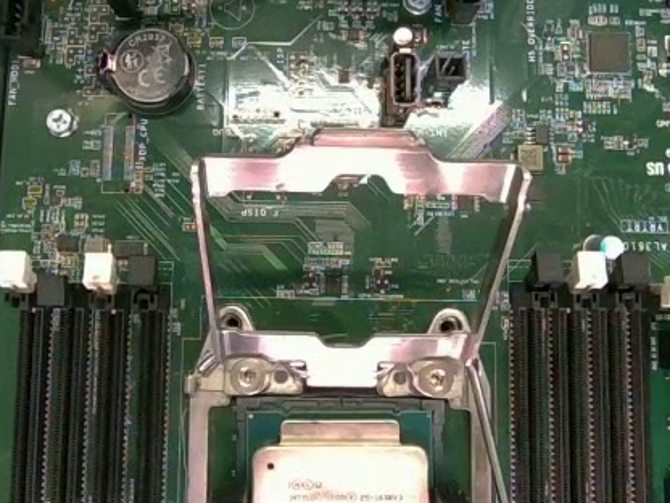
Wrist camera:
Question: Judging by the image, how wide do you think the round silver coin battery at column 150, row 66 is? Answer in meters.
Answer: 0.022 meters

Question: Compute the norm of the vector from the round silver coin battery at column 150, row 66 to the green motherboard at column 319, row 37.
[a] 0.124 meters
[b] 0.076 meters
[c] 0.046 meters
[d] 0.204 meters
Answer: c

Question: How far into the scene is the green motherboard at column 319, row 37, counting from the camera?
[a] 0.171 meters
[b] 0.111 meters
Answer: a

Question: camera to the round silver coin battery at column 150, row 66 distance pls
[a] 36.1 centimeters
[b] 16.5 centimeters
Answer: b

